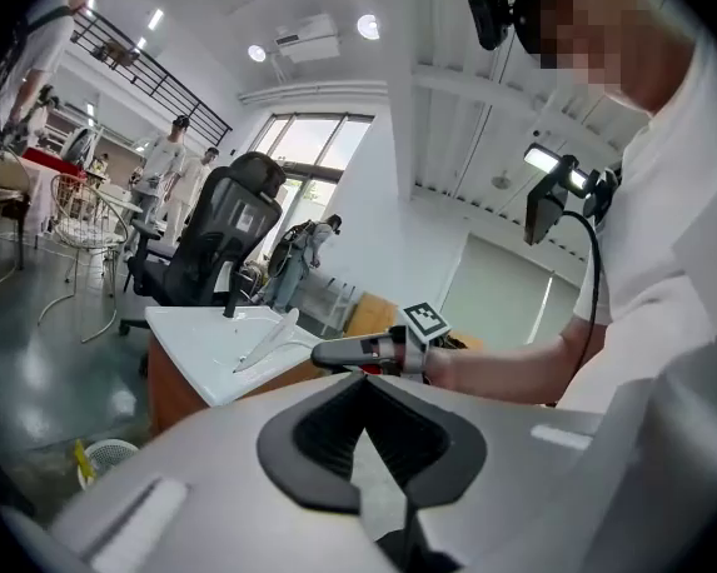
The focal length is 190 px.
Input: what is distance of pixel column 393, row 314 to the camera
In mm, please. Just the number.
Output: 2829
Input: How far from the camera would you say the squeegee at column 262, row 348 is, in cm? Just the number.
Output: 25.3
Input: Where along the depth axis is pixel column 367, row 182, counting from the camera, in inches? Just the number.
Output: 125.3
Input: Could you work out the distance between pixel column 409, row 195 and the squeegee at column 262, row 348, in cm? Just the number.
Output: 323.4
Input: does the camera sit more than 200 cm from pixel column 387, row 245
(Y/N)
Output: Y
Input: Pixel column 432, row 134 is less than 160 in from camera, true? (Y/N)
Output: Y
